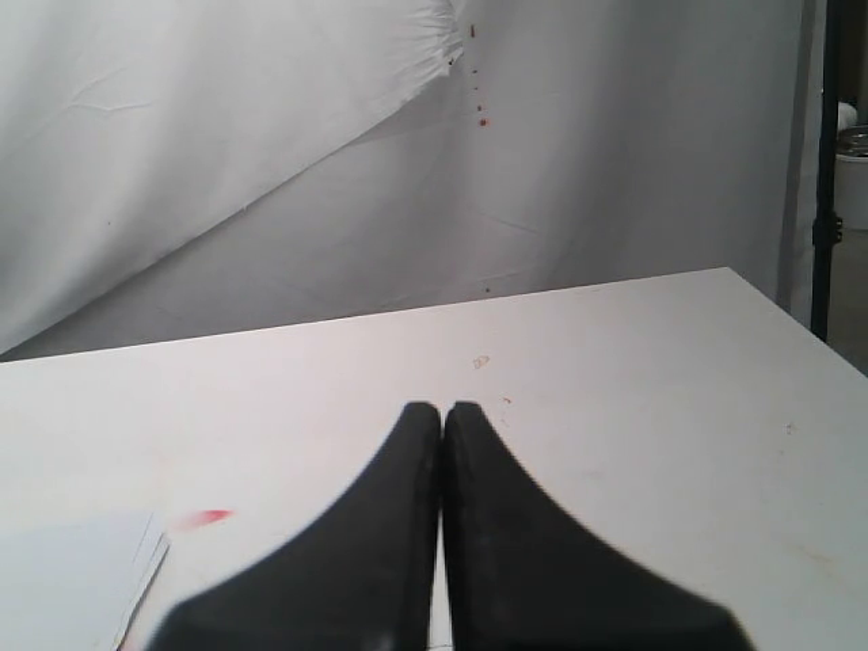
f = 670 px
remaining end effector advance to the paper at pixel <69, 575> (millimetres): 222
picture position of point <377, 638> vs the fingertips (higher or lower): lower
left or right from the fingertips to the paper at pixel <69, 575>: left
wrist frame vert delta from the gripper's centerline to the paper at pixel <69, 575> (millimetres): down by 223
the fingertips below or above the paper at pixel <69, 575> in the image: above
